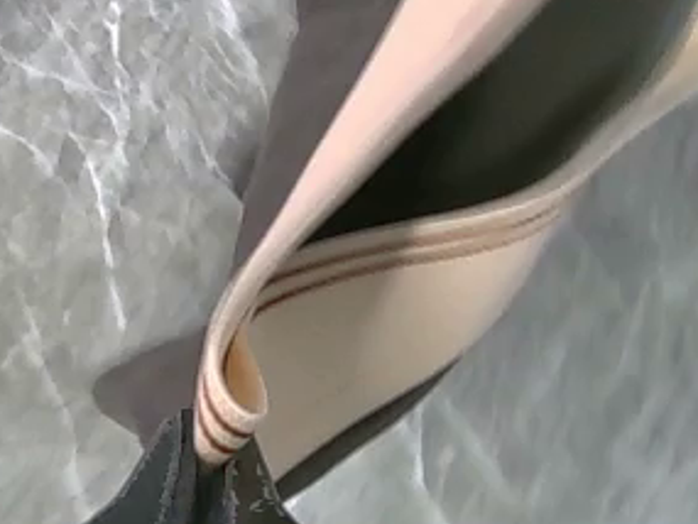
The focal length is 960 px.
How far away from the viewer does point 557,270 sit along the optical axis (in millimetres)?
408

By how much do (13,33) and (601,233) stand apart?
0.944 ft

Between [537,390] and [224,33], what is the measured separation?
211mm

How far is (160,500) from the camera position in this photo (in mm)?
105

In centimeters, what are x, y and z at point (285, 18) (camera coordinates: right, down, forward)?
(-2.9, -10.9, 43.9)

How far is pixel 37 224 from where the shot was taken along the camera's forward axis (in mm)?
444

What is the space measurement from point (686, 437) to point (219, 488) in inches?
12.55

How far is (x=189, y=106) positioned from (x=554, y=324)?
7.42 inches

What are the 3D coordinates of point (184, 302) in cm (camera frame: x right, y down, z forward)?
(-7.5, 1.8, 43.0)

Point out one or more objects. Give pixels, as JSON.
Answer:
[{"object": "waistband", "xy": [424, 241]}]

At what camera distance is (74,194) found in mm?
444

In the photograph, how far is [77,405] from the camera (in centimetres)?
43.1

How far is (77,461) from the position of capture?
428 millimetres

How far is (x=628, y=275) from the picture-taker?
40.4 centimetres

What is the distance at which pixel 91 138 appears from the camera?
0.446 m
